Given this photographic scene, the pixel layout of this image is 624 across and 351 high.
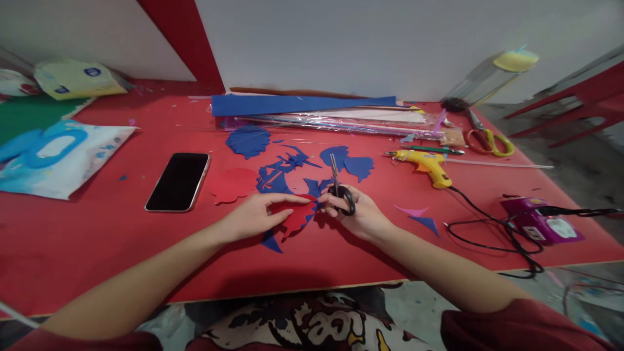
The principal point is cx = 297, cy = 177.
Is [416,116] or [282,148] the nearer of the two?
[282,148]

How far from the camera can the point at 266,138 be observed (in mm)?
356

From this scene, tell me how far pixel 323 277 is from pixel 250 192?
21.2 cm

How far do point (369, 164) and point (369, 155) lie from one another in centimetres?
3.4

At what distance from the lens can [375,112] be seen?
38.2 cm

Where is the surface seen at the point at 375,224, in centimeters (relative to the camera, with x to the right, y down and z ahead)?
(10.1, 8.1, 19.9)

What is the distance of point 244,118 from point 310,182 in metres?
0.259

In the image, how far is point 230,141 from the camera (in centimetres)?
34.2

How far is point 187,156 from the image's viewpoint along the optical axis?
12.23 inches

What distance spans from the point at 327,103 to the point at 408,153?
9.66 inches

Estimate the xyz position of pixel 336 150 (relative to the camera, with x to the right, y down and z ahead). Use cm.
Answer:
(8.7, -8.1, 34.1)

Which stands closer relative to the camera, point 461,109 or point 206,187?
point 206,187

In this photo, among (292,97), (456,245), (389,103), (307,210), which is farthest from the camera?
(389,103)

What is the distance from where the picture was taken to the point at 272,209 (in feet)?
0.749

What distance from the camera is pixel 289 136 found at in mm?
363

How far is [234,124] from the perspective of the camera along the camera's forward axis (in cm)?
36.6

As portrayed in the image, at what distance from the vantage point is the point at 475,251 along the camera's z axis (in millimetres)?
256

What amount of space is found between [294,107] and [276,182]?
241mm

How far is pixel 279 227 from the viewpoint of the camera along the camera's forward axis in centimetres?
25.9

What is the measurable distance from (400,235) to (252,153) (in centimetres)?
31.6

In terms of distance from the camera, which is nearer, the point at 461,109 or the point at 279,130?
the point at 279,130

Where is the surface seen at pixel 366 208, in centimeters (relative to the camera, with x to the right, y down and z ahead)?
(9.1, 5.4, 20.2)

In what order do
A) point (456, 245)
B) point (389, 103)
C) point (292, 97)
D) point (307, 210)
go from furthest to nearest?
point (389, 103), point (292, 97), point (456, 245), point (307, 210)
